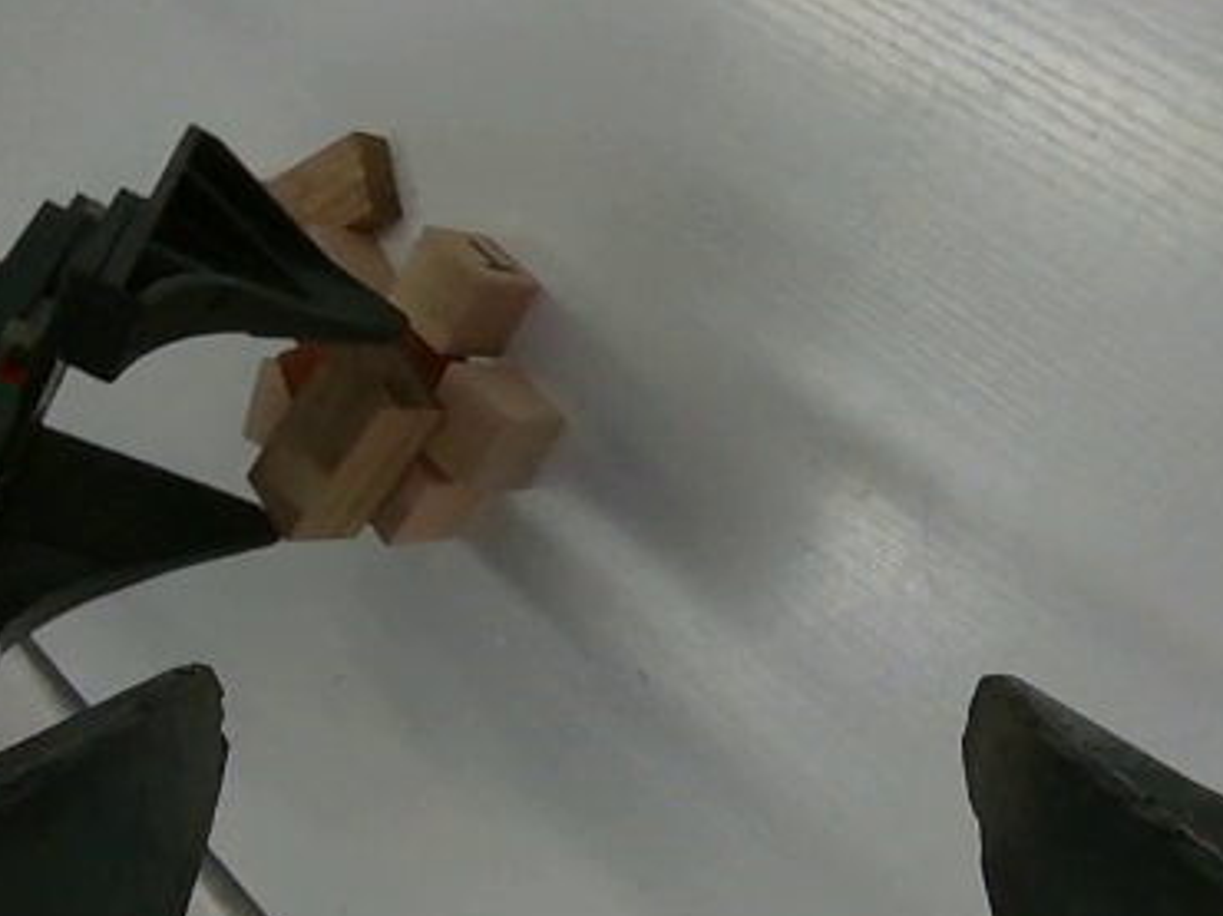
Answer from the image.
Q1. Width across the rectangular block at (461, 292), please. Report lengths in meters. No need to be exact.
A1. Approx. 0.04 metres

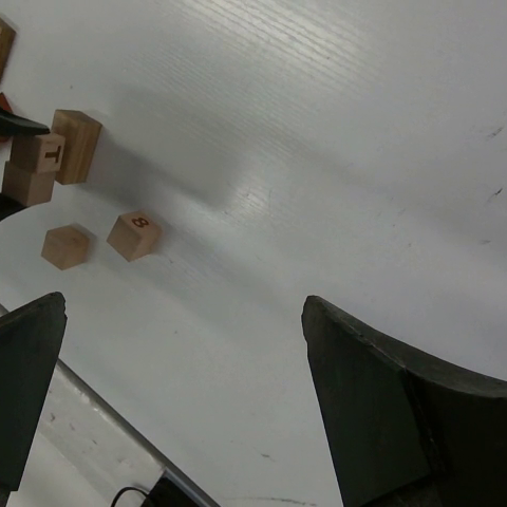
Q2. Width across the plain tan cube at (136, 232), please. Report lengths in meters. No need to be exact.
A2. Approx. 0.04 metres

